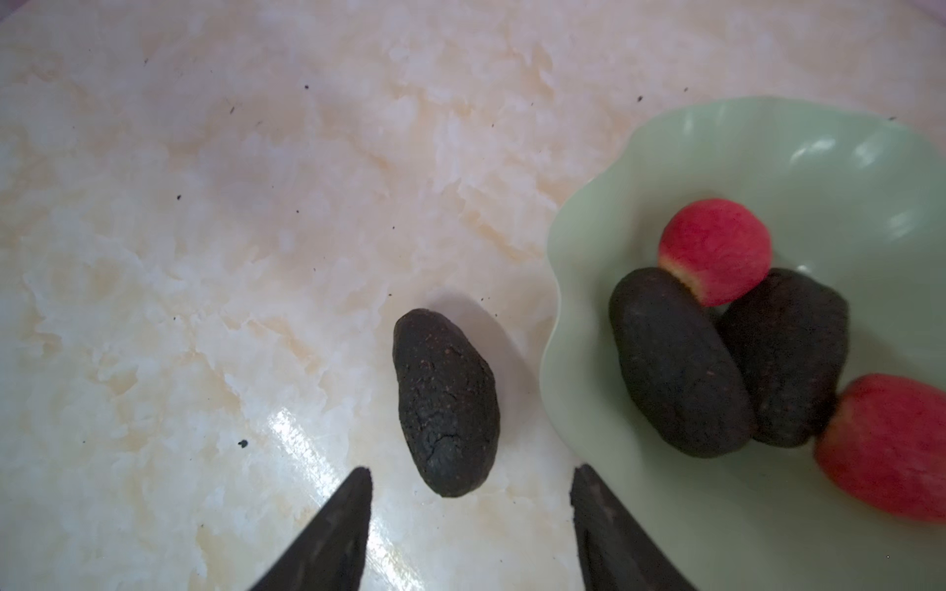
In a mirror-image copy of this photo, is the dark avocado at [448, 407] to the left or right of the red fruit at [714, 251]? right
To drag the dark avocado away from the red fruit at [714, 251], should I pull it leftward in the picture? yes
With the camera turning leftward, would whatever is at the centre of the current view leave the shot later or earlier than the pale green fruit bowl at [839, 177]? later
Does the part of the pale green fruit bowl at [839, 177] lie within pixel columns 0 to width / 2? no
